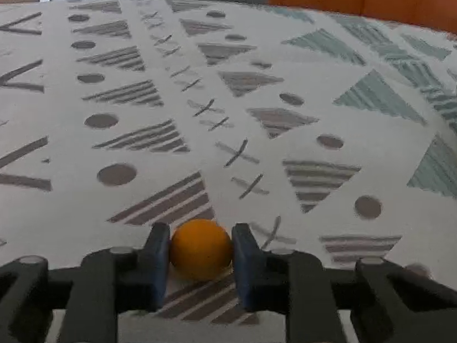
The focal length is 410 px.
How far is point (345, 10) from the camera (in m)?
0.694
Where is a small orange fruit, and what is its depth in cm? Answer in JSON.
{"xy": [199, 244], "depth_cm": 14.0}
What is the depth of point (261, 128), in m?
0.241
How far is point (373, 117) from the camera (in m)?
0.279
